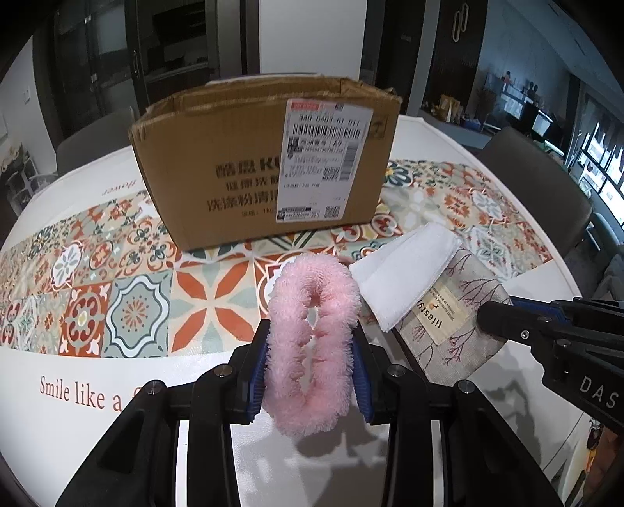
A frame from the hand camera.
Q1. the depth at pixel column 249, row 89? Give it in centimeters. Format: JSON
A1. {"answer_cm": 23.4}

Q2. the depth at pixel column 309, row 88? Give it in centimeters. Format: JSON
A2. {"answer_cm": 25.1}

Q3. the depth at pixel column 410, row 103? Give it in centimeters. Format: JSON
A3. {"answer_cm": 211.2}

